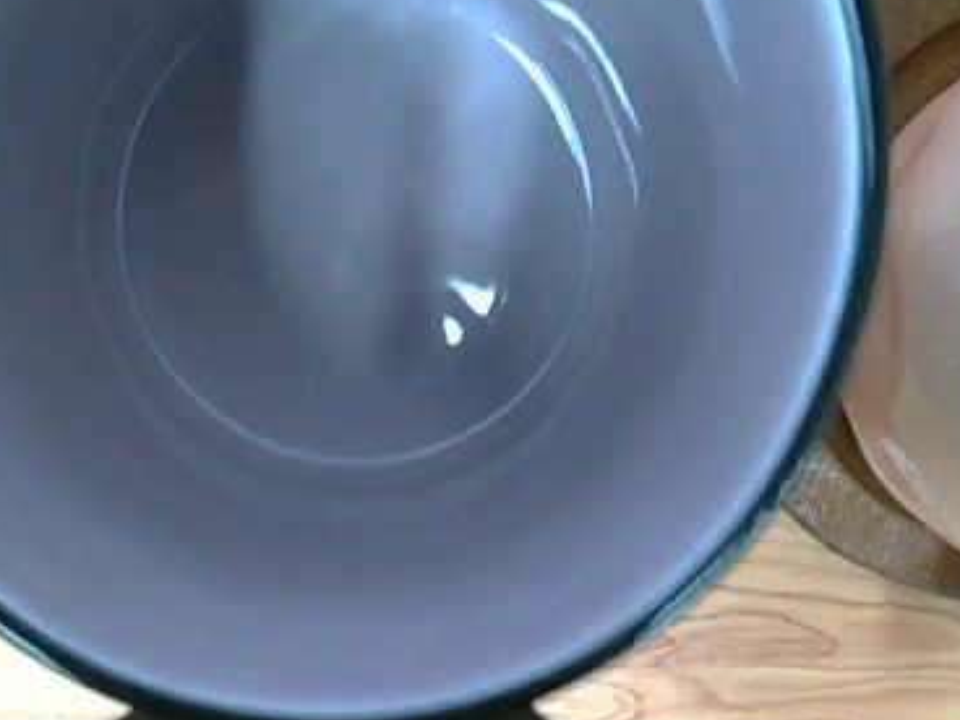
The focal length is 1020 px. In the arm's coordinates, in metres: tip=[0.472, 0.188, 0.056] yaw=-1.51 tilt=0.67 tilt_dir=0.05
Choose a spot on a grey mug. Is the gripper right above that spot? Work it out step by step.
Grey mug: at (327, 293)
Going straight down, the gripper lands at: (352, 627)
Offset right in the image ≈ -0.002 m
Offset up in the image ≈ 0.048 m
Image right, in the arm's axes = (cos(yaw), sin(yaw)) = (cos(-1.51), sin(-1.51)) = (0.061, -0.998)
Image up, in the arm's axes = (-sin(yaw), cos(yaw)) = (0.998, 0.061)
Move = offset right * image right + offset up * image up = -0.002 * (0.061, -0.998) + 0.048 * (0.998, 0.061) = (0.048, 0.005) m
Target = tip + move = (0.472, 0.188) + (0.048, 0.005) = (0.520, 0.193) m
Length of the move = sqrt(0.048^2 + 0.005^2) = 0.048 m
Lined up (within 0.02 m)? 0.048 >= 0.02, so no
